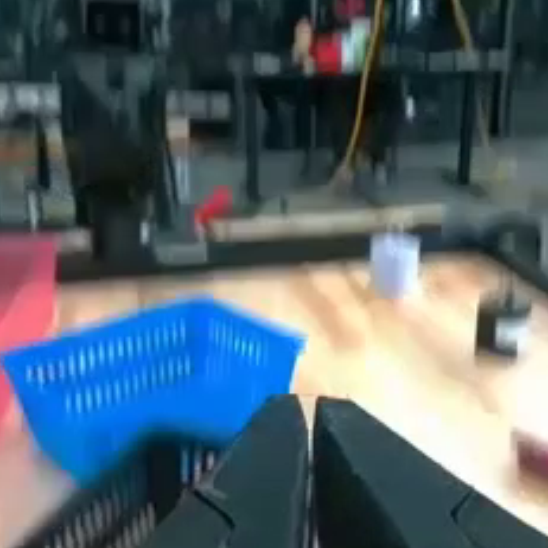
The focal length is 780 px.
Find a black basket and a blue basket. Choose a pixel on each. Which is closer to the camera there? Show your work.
Black basket: pixel (96, 530), depth ≈ 32.3 cm
Blue basket: pixel (174, 368), depth ≈ 53.3 cm
Depths: 32.3 < 53.3
Closer: black basket
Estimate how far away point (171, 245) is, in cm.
76.7
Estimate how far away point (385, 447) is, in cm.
8.7
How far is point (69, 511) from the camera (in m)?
0.31
